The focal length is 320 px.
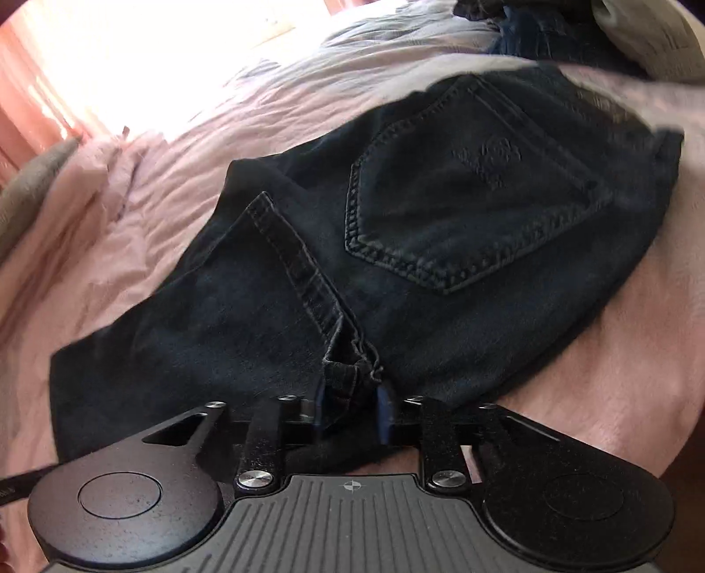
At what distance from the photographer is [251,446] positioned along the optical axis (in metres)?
0.069

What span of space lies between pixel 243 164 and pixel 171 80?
75.40 inches

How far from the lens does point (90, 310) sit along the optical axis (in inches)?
15.51

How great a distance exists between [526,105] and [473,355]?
20.2 centimetres

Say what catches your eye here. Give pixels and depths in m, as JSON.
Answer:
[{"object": "back pocket", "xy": [476, 198], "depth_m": 0.192}]

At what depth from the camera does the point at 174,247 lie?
37.0 centimetres

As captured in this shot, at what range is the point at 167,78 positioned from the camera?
1416 mm

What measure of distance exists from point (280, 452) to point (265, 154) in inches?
16.80

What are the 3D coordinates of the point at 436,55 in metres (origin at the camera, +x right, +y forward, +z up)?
(0.143, 0.420, 0.399)

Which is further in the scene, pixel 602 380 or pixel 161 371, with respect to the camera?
pixel 161 371

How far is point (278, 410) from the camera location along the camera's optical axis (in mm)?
87

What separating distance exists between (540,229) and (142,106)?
1908mm

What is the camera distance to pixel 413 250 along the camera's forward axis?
7.50 inches

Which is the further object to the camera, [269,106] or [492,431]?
[269,106]

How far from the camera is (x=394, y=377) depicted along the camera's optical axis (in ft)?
0.478

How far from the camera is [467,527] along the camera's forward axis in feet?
0.140

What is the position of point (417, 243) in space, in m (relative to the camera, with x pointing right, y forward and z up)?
(0.041, 0.192, 0.033)

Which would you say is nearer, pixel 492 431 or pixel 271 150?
pixel 492 431
